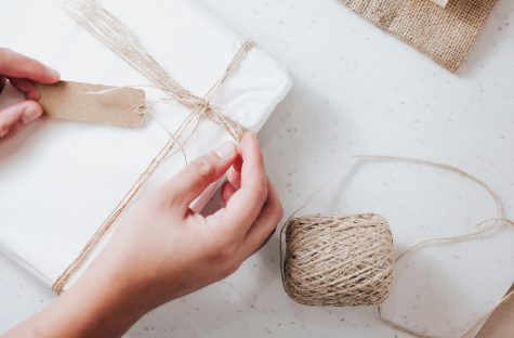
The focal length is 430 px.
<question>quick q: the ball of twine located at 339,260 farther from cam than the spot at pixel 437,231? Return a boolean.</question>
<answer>false</answer>
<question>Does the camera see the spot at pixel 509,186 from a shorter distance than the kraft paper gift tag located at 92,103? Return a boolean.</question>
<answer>false</answer>
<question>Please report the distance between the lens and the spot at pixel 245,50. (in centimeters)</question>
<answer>The depth is 35.0 cm.</answer>
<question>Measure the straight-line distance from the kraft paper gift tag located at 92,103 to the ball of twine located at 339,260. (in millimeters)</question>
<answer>230 mm or so.</answer>
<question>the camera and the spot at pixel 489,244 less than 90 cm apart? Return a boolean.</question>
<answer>true</answer>
